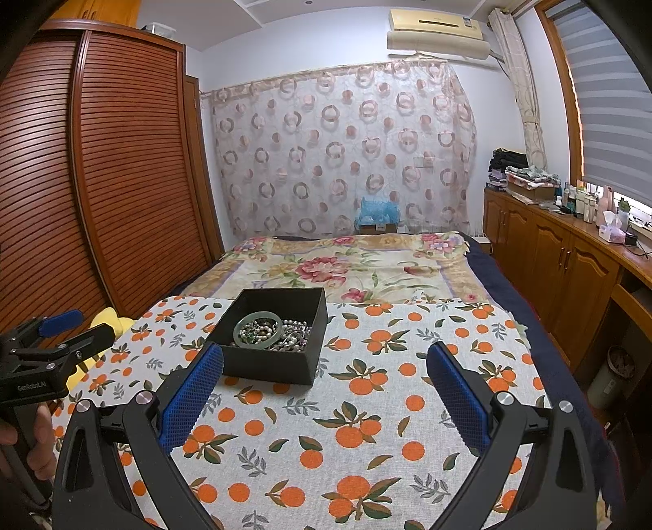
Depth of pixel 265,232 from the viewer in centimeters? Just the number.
232.5

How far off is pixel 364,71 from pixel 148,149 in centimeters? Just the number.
173.3

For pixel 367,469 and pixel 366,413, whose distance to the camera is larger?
pixel 366,413

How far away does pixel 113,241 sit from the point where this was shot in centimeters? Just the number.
72.2

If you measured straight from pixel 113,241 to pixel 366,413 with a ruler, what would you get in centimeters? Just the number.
104.6

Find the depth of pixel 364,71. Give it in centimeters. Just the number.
154.4

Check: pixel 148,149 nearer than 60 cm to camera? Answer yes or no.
no

